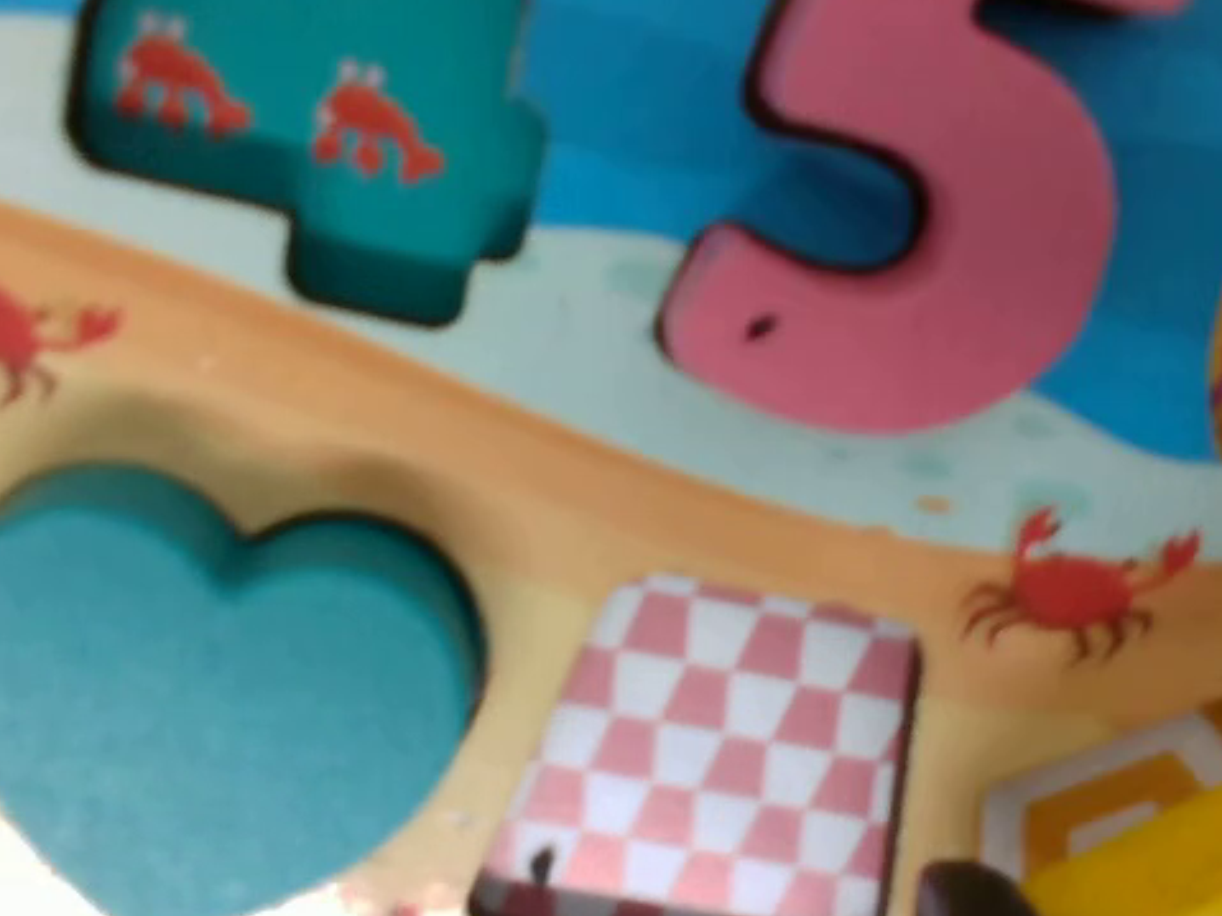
how wide the teal heart is? Give it in cm.

3.5 centimeters

Can you tell how far the pale nested-pentagon cut-out is from the camera? Give it in cm.

12.3 centimeters

what depth is the teal heart at
Give it in cm.

10.8 centimeters

